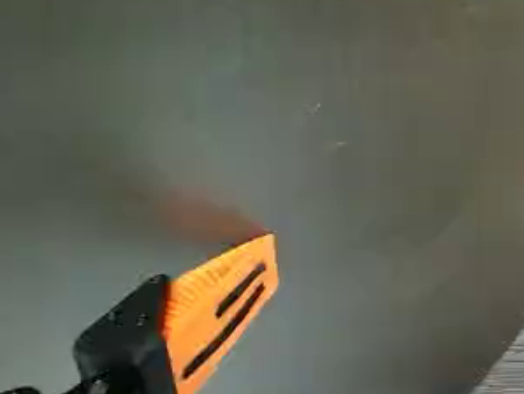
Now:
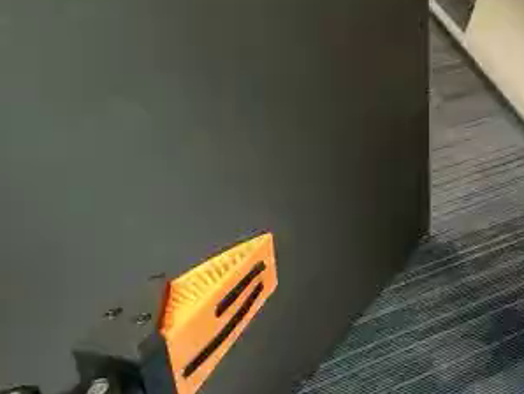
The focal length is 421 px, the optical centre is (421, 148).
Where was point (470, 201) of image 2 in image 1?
[522, 356]
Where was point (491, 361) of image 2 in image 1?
out of view
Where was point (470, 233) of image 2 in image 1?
out of view
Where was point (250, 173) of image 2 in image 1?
out of view
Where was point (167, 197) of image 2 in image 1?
out of view
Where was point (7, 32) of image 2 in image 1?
out of view
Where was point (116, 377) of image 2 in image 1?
on the gripper
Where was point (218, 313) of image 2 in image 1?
on the gripper
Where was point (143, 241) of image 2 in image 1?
out of view
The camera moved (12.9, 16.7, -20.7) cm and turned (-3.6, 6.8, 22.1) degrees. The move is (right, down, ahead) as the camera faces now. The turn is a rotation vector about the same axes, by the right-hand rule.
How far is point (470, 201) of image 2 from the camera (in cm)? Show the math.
Same point in image 1: (522, 356)
Lens distortion: small
Without the rotation = (522, 356) rotated by (3.6, -6.8, -22.1) degrees = (531, 278)
Disparity in y = 278 - 201 = 77 px
Pixels from centre = 278 - 148 = 130 px
Depth = (focal length * move down - pixels from centre * move ahead) / disparity = (421 * 16.7 - 130 * (-20.7)) / 77 = (7030.7 - (-2691)) / 77 = 9721.7 / 77 = 126.3 cm
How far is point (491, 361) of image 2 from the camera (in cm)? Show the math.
Same point in image 1: out of view, so can't triangulate
Depth ≈ 94.9 cm
